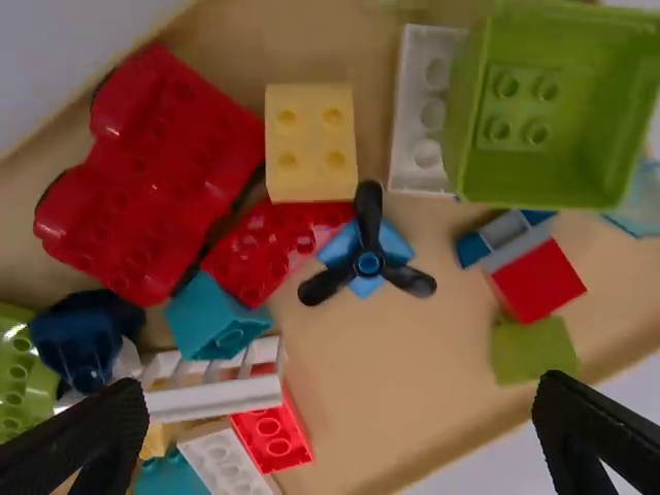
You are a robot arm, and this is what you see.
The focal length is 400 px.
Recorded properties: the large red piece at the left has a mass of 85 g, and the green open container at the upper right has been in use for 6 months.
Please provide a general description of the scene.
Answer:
An assortment of colourful toy building bricks and related pieces lies in a shallow, tan-coloured box or tray. The pieces are mainly red, green, blue, white and yellow, and most are gathered towards the left and the top. Two dark gripper fingers enter from the lower corners of the view.
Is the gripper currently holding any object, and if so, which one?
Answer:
The gripper does not appear to be holding anything, as the space between its two fingers is open.
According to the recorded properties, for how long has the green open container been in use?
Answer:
6 months.
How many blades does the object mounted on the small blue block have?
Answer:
It has three blades.
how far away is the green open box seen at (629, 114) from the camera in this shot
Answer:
138 millimeters
